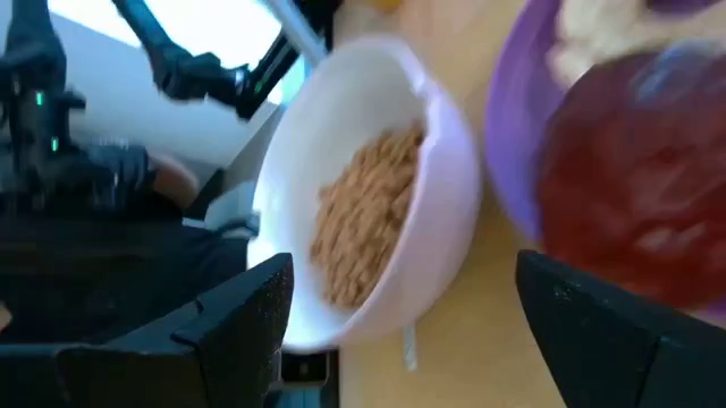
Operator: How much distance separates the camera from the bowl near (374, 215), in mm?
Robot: 225 mm.
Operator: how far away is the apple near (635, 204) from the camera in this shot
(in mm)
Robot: 122 mm.
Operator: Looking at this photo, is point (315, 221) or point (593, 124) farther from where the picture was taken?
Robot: Point (315, 221).
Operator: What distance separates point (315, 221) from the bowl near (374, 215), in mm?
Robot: 80 mm.
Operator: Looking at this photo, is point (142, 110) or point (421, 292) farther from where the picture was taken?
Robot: Point (142, 110).
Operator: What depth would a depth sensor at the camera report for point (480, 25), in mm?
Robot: 269 mm.
